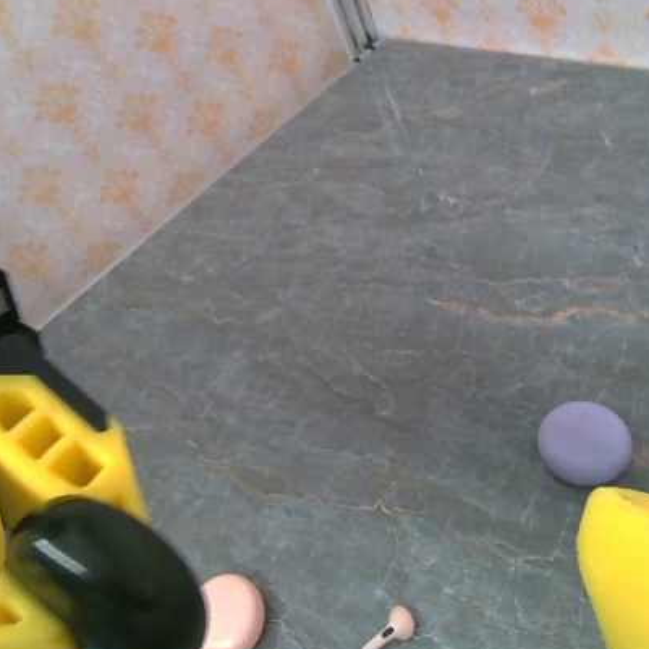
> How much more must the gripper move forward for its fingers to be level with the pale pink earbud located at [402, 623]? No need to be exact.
153 mm more.
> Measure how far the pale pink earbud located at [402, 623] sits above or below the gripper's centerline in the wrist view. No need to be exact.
That's 240 mm down, gripper frame.
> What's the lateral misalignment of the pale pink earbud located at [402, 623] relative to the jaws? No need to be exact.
60 mm to the right, more or less.
